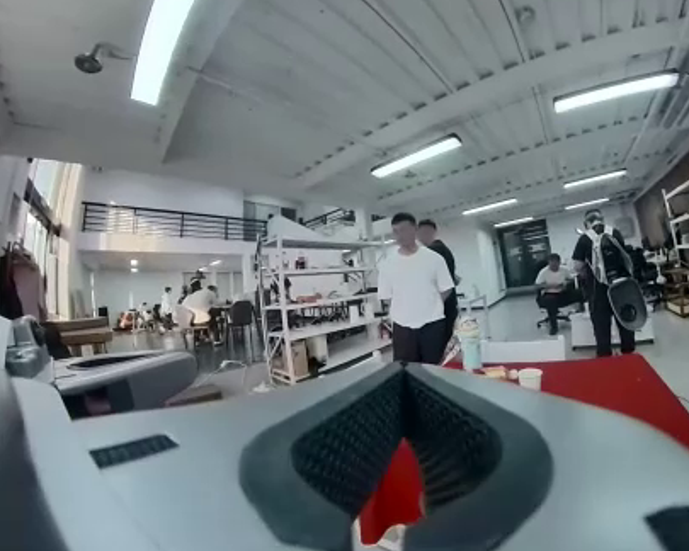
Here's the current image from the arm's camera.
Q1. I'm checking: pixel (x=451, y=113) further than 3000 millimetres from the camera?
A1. No

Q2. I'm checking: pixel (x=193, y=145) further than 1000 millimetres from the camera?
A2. Yes

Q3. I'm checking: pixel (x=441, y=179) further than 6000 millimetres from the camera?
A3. No

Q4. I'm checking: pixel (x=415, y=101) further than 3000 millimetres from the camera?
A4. No

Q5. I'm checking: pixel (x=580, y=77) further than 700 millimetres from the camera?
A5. Yes

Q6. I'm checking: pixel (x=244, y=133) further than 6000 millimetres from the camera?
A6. No

